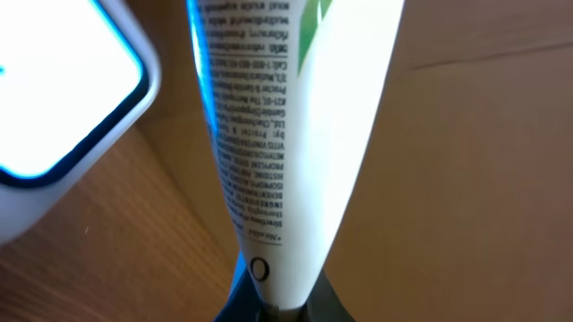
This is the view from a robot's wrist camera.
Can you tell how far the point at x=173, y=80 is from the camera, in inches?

9.3 inches from the camera.

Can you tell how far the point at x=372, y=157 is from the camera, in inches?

10.2 inches from the camera.

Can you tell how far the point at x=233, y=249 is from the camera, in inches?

14.5 inches from the camera.

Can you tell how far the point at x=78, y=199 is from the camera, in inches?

7.8 inches from the camera.

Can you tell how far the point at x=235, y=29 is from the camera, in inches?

1.8 inches from the camera.

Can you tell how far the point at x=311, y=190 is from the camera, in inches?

2.1 inches from the camera.

